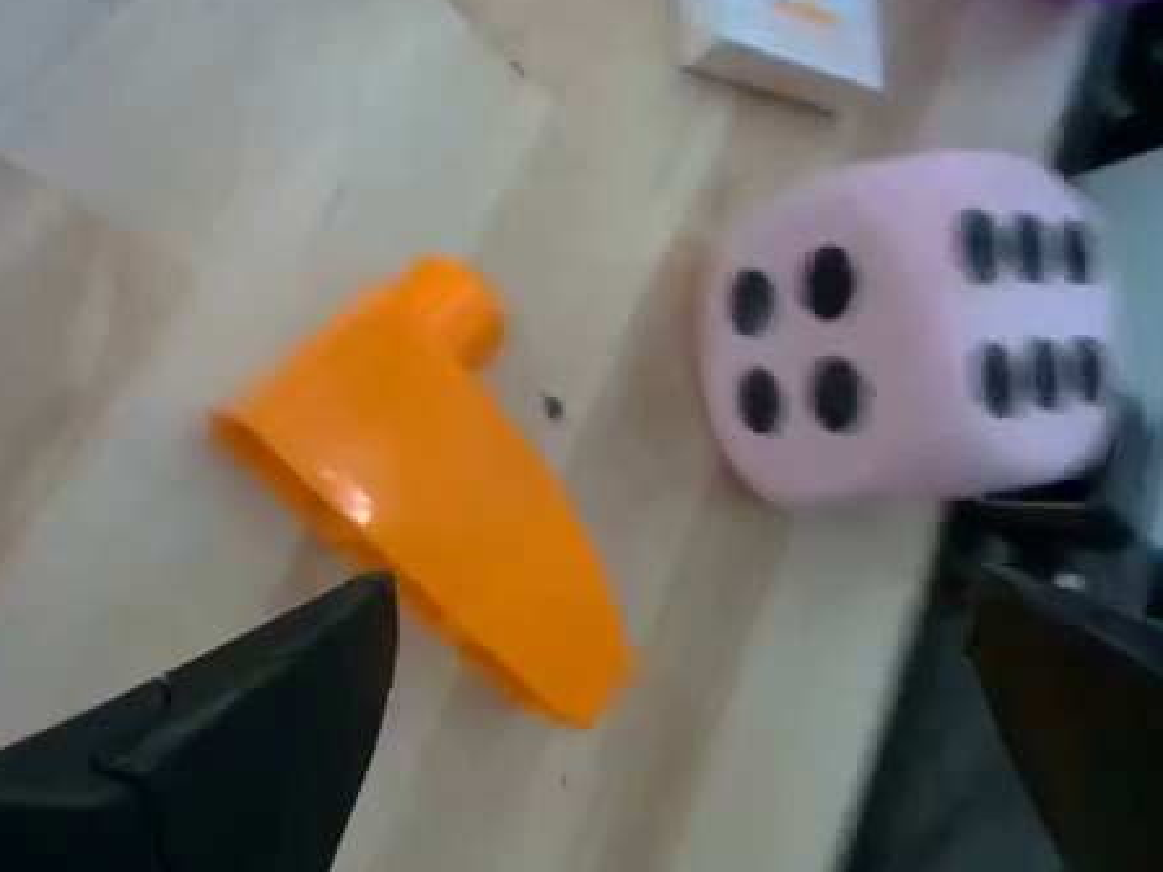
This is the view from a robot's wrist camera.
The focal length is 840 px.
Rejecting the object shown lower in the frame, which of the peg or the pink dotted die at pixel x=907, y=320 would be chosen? the pink dotted die
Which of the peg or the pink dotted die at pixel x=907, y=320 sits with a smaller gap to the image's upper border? the pink dotted die
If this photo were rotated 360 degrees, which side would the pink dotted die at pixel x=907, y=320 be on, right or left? right
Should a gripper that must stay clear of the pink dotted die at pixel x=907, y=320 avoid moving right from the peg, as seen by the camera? yes
